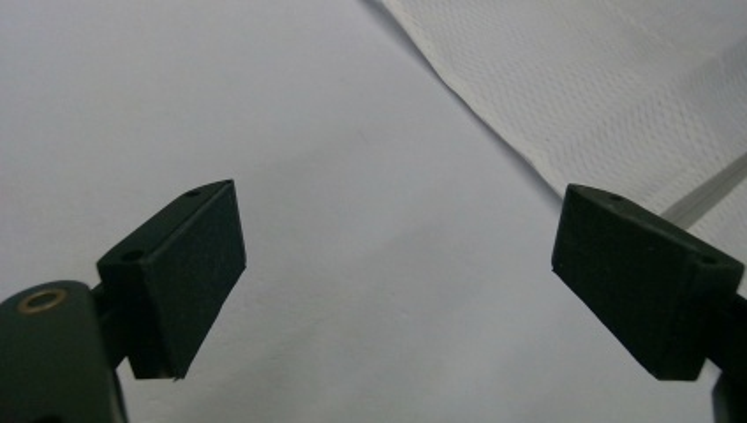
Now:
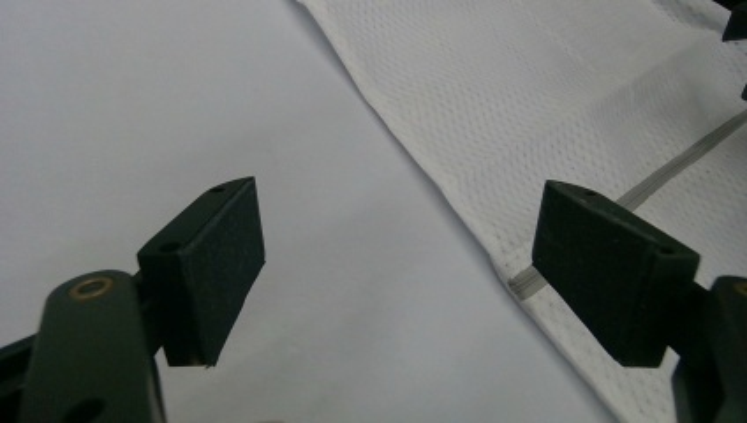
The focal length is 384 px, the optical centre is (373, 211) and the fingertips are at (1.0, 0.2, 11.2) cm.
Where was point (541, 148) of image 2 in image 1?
[629, 123]
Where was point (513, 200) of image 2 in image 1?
[606, 173]
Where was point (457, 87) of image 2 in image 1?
[533, 69]
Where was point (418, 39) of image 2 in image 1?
[490, 27]
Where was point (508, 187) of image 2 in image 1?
[599, 161]
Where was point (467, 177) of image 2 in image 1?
[557, 151]
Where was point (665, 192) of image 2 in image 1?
out of view
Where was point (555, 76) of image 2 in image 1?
[635, 53]
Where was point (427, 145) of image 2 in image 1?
[511, 123]
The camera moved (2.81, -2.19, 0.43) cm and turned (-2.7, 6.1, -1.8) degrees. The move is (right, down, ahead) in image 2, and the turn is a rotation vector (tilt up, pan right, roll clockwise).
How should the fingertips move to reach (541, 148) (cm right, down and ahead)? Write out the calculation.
Match in image 1: (629, 123)
Lens distortion: small
Without the rotation = (629, 123) rotated by (2.7, -6.1, 1.8) degrees = (579, 117)
Disparity in x = 579 − 541 = 38 px
Pixels from centre = 579 − 373 = 206 px
Depth = (focal length × move right − pixels from centre × move ahead) ÷ disparity = (384 × 2.81 − 206 × 0.43) ÷ 38 = (1079.04 − 88.58) ÷ 38 = 990.46 ÷ 38 = 26.1 cm
Right of the camera = (x − centre x) × depth ÷ focal length = (541 − 373) × 26.1 ÷ 384 = 11.4 cm
Down from the camera = (y − centre y) × depth ÷ focal length = (148 − 211) × 26.1 ÷ 384 = -4.3 cm
Offset = (right, down, depth) − fingertips = (11.4, -4.3, 26.1) − (1.0, 0.2, 11.2) = (10.4, -4.5, 14.9) cm
Would the fingertips close on that exact spot? no
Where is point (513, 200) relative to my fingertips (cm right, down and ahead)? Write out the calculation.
Match in image 1: (606, 173)
Lens distortion: small
Without the rotation = (606, 173) rotated by (2.7, -6.1, 1.8) degrees = (556, 164)
Disparity in x = 556 − 513 = 43 px
Pixels from centre = 556 − 373 = 183 px
Depth = (focal length × move right − pixels from centre × move ahead) ÷ disparity = (384 × 2.81 − 183 × 0.43) ÷ 43 = (1079.04 − 78.69) ÷ 43 = 1000.35 ÷ 43 = 23.3 cm
Right of the camera = (x − centre x) × depth ÷ focal length = (513 − 373) × 23.3 ÷ 384 = 8.5 cm
Down from the camera = (y − centre y) × depth ÷ focal length = (200 − 211) × 23.3 ÷ 384 = -0.7 cm
Offset = (right, down, depth) − fingertips = (8.5, -0.7, 23.3) − (1.0, 0.2, 11.2) = (7.5, -0.9, 12.1) cm
Would the fingertips close on that exact spot? no
